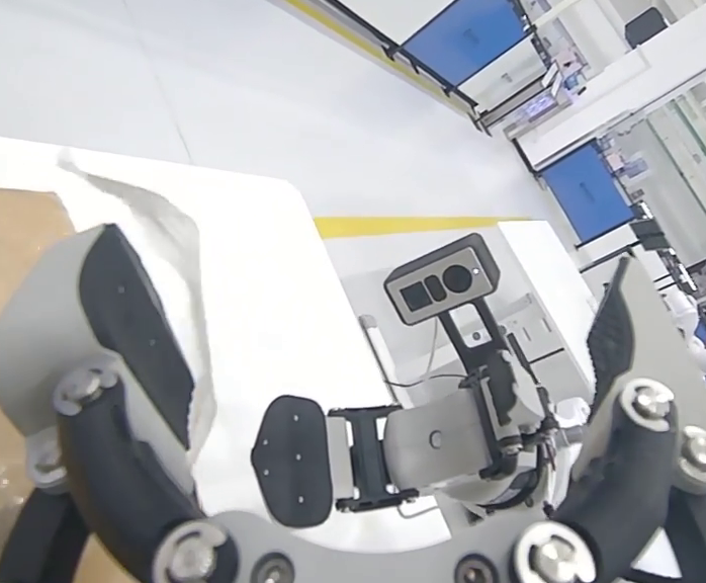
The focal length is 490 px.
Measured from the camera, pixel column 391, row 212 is 8.5 feet away.
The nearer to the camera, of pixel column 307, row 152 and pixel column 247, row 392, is pixel column 247, row 392.
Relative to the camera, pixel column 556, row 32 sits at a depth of 16.7 feet.
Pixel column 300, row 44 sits 8.4 feet from the camera.
